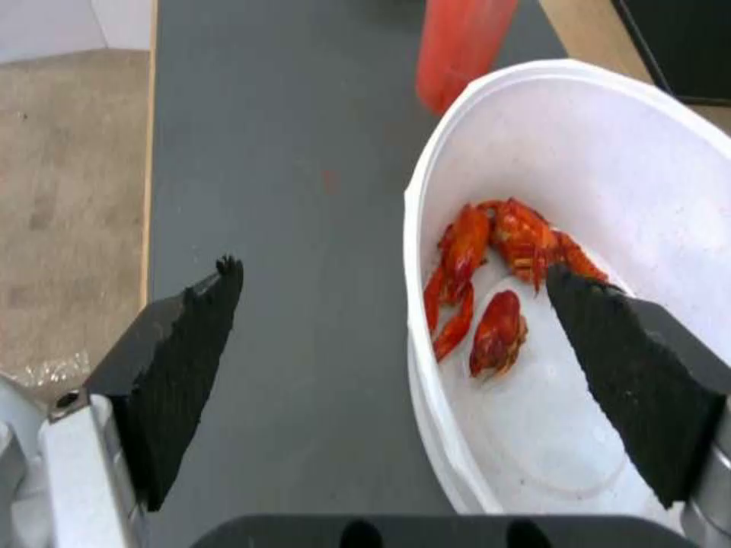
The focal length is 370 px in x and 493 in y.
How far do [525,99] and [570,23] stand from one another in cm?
27.2

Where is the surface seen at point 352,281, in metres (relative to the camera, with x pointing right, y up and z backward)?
(-0.009, -0.005, -0.249)

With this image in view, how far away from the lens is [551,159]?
0.247 meters

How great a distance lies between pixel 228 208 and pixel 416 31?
0.231 m

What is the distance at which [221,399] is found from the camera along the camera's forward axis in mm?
209

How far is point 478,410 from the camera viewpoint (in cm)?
22.9

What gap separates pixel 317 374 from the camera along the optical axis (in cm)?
22.3

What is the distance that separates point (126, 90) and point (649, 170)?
58.28 inches

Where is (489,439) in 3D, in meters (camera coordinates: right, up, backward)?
(0.075, -0.076, -0.223)

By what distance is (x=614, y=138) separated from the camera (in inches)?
9.19

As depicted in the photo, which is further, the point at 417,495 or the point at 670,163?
the point at 670,163

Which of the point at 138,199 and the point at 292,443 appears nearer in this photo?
the point at 292,443

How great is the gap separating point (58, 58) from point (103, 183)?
0.463m

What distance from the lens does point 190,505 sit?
7.41 inches

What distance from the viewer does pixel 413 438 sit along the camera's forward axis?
217 millimetres

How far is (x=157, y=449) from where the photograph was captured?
0.252 ft

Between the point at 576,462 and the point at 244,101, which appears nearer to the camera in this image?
the point at 576,462

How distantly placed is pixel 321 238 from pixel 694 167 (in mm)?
237

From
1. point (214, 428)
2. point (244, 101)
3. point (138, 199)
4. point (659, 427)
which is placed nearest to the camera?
point (659, 427)

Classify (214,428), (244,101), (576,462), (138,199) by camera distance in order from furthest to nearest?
(138,199) → (244,101) → (576,462) → (214,428)

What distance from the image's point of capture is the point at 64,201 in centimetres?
106.9

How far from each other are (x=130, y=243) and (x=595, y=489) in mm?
1175

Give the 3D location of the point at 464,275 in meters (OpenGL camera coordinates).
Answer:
(0.064, -0.001, -0.240)
